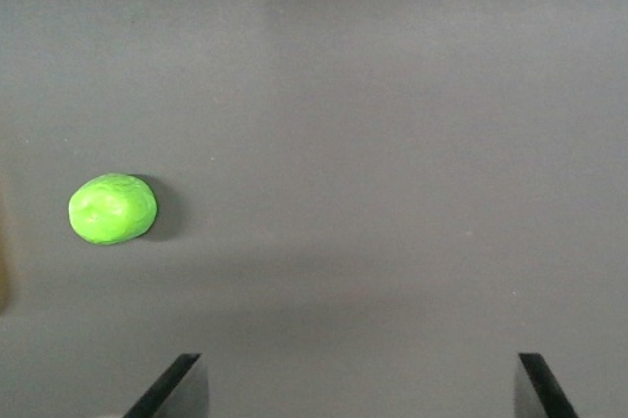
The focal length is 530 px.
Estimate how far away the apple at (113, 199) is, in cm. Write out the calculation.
True span ≈ 7.3 cm
Endpoints: (113, 173), (113, 244)
Span in the image = 244 - 173 = 71 px
Depth = focal length × true span / span in the image = 530 × 7.3 / 71 = 54.5 cm
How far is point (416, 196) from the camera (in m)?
0.575
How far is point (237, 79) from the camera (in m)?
0.558
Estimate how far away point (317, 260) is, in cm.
59.0
